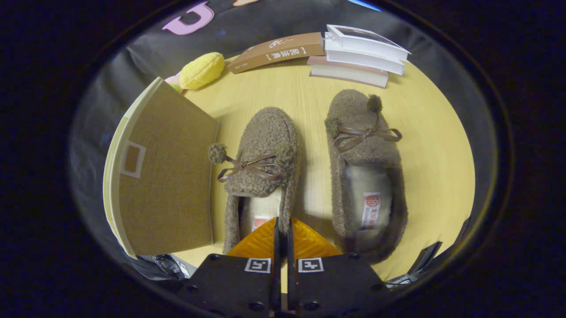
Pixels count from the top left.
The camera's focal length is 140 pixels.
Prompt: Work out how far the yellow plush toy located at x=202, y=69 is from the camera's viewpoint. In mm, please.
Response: It's roughly 279 mm from the lens.

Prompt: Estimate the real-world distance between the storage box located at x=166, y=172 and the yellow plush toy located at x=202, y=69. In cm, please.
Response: ~37.3 cm

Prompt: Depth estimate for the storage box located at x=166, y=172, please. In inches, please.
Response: Maybe 5.6 in.

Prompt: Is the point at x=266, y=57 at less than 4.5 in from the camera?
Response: No

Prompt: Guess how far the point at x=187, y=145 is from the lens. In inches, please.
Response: Maybe 7.4 in.

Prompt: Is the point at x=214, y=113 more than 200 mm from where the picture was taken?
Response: Yes

